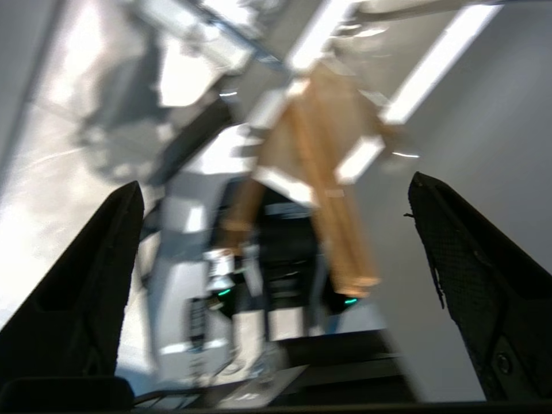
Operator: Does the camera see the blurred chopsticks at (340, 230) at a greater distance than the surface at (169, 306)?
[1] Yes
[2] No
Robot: 2
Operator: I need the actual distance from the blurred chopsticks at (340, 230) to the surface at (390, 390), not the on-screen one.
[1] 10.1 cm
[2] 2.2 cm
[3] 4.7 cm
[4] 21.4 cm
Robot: 4
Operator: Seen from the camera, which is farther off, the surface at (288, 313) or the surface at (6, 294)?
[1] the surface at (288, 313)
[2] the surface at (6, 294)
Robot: 2
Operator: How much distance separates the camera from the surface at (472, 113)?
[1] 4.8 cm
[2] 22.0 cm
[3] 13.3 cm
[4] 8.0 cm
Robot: 2
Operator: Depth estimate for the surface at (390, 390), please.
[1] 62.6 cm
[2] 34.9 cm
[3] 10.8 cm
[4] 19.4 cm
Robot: 2
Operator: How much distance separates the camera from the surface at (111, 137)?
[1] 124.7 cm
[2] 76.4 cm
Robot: 2
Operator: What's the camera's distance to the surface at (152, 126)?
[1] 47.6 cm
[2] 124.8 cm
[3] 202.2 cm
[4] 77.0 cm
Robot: 4
